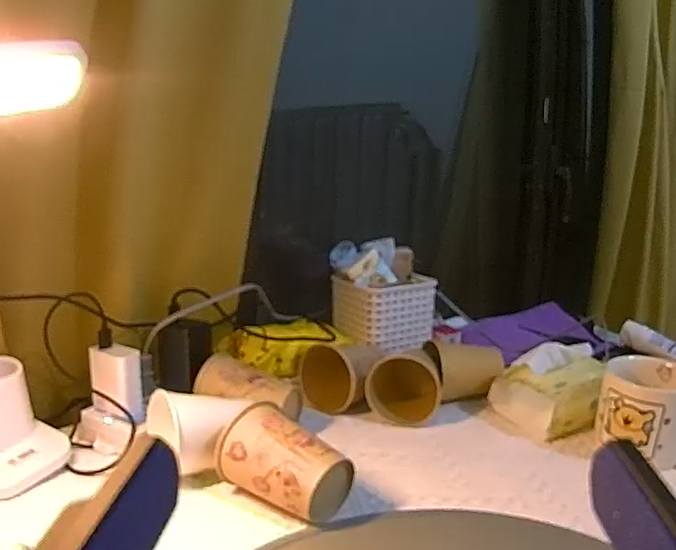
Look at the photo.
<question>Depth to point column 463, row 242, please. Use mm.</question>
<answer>roughly 1332 mm</answer>
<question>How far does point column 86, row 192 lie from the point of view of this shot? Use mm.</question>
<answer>roughly 486 mm</answer>
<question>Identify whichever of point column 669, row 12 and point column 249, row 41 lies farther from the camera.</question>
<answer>point column 669, row 12</answer>
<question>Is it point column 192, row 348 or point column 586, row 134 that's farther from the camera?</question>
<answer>point column 586, row 134</answer>
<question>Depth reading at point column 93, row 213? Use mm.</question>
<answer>roughly 488 mm</answer>
